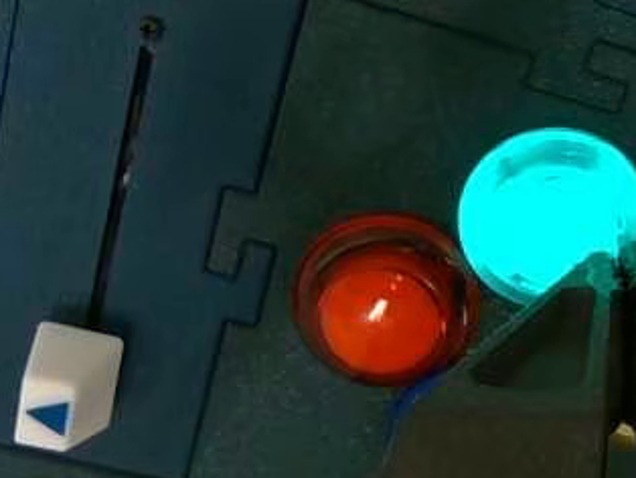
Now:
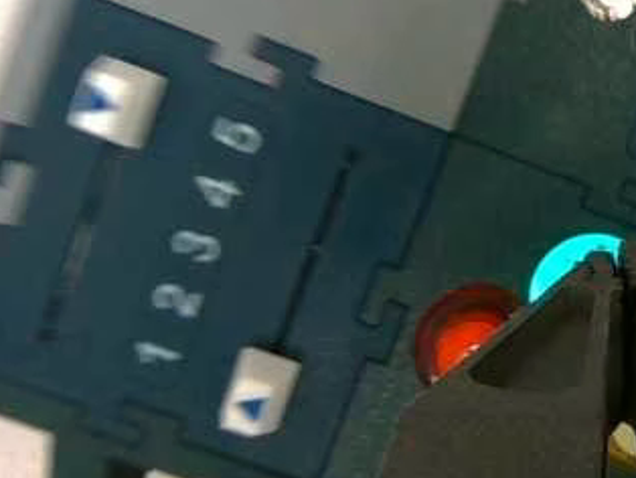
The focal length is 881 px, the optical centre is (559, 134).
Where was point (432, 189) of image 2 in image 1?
[289, 74]
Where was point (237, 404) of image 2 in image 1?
[29, 411]
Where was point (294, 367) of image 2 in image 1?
[115, 344]
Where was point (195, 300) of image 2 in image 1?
out of view
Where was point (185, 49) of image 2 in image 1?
out of view
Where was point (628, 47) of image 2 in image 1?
out of view
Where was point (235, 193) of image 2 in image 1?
out of view
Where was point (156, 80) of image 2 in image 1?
out of view
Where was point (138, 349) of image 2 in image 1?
out of view
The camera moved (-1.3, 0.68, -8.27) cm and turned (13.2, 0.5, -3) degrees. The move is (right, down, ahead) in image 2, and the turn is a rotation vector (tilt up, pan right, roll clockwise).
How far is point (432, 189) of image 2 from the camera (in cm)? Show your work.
Match in image 1: (289, 74)
Lens distortion: small
Without the rotation = (289, 74) rotated by (-13.2, -0.5, 3) degrees = (276, 264)
Parallax in x = 276 - 432 = -156 px
Pixels from centre = 276 - 559 = -283 px
Depth = (focal length * move right - pixels from centre * move ahead) / parallax = (881 * (-1.3) - (-283) * (-8.27)) / (-156) = (-1145.3 - 2340.41) / (-156) = -3485.71 / (-156) = 22.3 cm
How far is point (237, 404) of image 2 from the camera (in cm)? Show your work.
Match in image 1: (29, 411)
Lens distortion: small
Without the rotation = (29, 411) rotated by (-13.2, -0.5, 3) degrees = (-59, 625)
Parallax in x = -59 - 237 = -296 px
Pixels from centre = -59 - 559 = -618 px
Depth = (focal length * move right - pixels from centre * move ahead) / parallax = (881 * (-1.3) - (-618) * (-8.27)) / (-296) = (-1145.3 - 5110.86) / (-296) = -6256.16 / (-296) = 21.1 cm
